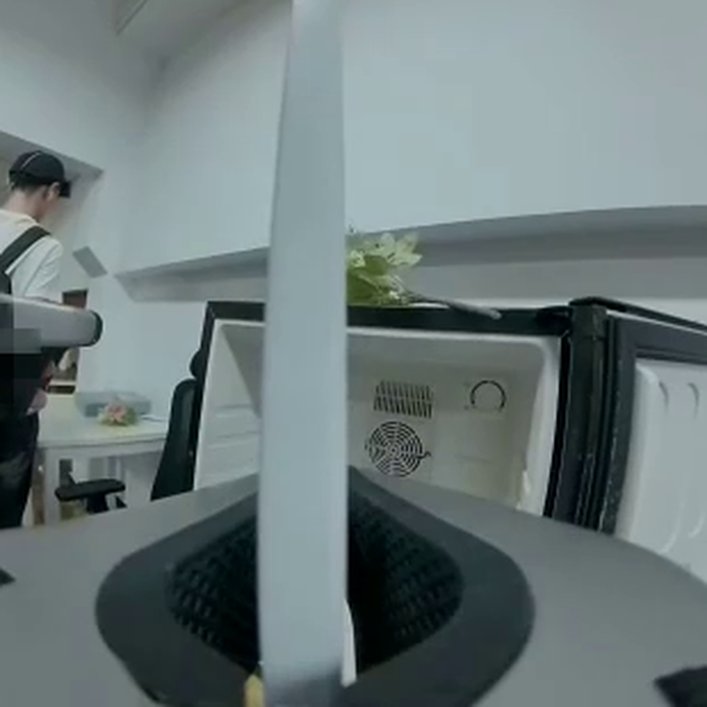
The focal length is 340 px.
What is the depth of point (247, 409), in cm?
45.0
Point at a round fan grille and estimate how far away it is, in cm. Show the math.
Position in the image: (395, 445)
Endpoints: (375, 429), (416, 469)
Span in the image = √((416 - 375)² + (469 - 429)²) = 57 px
Physical span ≈ 8.3 cm
Distance from the camera = focal length · physical span / span in the image = 340 · 8.3 / 57 = 49.5 cm
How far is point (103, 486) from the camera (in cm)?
93.8
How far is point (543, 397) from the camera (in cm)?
23.0
